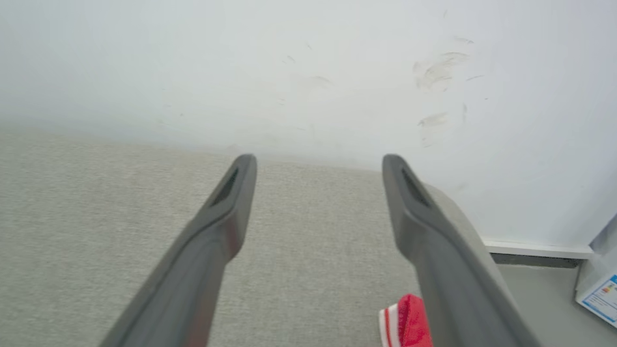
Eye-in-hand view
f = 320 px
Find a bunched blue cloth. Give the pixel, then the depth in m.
No bunched blue cloth visible
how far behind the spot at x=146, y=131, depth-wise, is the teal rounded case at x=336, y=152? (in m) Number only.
Not found
